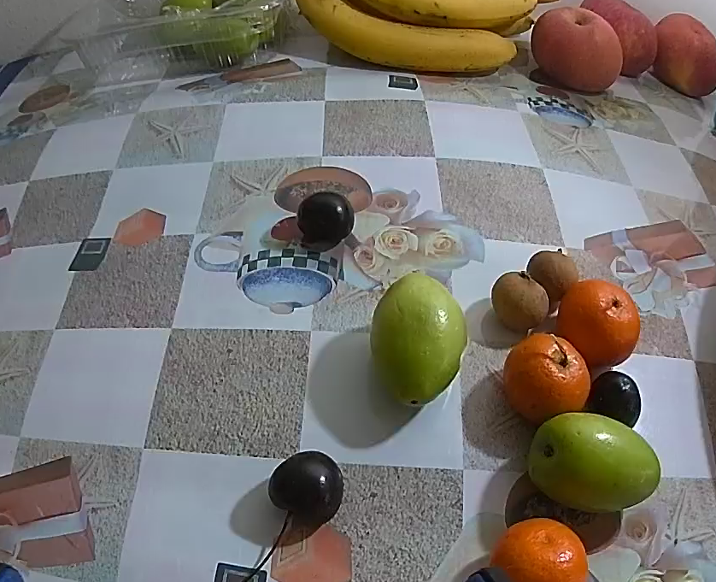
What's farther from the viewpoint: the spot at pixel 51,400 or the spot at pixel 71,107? spot at pixel 71,107
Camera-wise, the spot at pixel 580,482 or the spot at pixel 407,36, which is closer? spot at pixel 580,482
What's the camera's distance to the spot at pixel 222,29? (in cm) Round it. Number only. 36
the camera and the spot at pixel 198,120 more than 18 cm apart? Yes.
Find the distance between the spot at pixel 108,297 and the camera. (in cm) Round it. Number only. 25
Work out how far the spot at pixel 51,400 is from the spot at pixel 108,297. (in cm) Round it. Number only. 6
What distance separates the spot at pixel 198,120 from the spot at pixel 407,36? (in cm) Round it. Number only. 16
